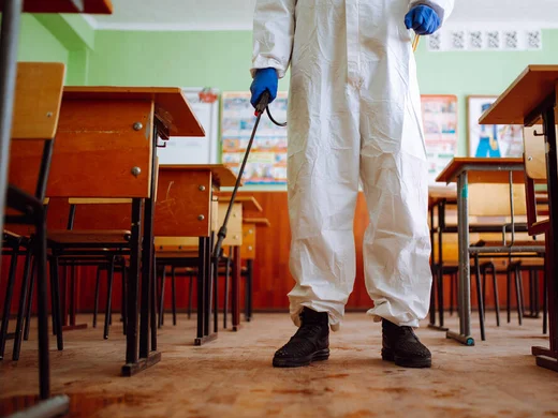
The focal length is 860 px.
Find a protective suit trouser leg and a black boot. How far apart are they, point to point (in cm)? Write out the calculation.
Protective suit trouser leg: at (324, 205), depth ~ 233.5 cm
Black boot: at (306, 342), depth ~ 227.8 cm
Difference across the image ~ 36.6 cm
Depth difference = 233.5 - 227.8 = 5.7 cm
Total distance = sqrt(difference across the image**2 + depth difference**2) = sqrt(36.6**2 + 5.7**2) = 37.0 cm
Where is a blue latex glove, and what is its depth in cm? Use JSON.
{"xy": [263, 85], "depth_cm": 243.6}
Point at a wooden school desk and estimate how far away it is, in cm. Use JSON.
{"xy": [120, 173], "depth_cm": 222.8}
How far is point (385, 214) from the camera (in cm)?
233.9
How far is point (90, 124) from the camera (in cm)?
225.8
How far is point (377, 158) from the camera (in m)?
2.364
